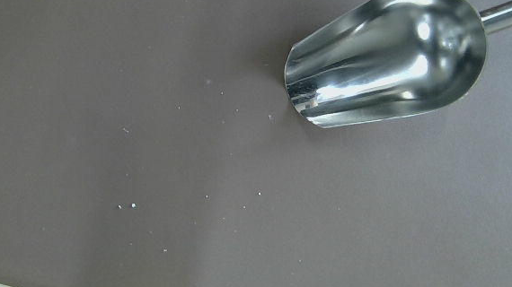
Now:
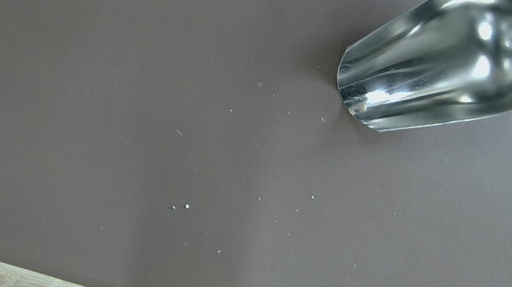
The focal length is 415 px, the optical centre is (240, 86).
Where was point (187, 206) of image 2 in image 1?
[133, 205]
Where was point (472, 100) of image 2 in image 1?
[412, 96]
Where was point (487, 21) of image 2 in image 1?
[425, 22]
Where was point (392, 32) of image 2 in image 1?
[338, 30]
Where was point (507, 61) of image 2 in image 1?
[443, 60]
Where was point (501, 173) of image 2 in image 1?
[440, 168]
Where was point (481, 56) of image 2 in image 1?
[420, 55]
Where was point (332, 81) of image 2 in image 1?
[280, 78]
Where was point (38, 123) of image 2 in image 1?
out of view
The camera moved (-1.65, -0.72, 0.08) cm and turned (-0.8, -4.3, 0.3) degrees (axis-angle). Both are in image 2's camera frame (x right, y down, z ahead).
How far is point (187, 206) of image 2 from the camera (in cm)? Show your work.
In image 1: (133, 205)
Lens distortion: small
With the camera's turn undone = (133, 205) rotated by (0.8, 4.3, -0.3) degrees = (167, 197)
Parallax in x = 167 - 187 = -20 px
Pixels from centre = 167 - 240 = -73 px
Depth = (focal length · move right - pixels from centre · move ahead) / parallax = (415 · (-1.65) - (-73) · 0.08) / (-20) = (-684.75 - (-5.84)) / (-20) = -678.91 / (-20) = 33.9 cm
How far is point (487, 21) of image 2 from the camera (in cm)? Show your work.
In image 1: (425, 22)
Lens distortion: small
With the camera's turn undone = (425, 22) rotated by (0.8, 4.3, -0.3) degrees = (464, 12)
Parallax in x = 464 - 487 = -23 px
Pixels from centre = 464 - 240 = 224 px
Depth = (focal length · move right - pixels from centre · move ahead) / parallax = (415 · (-1.65) - 224 · 0.08) / (-23) = (-684.75 - 17.92) / (-23) = -702.67 / (-23) = 30.6 cm
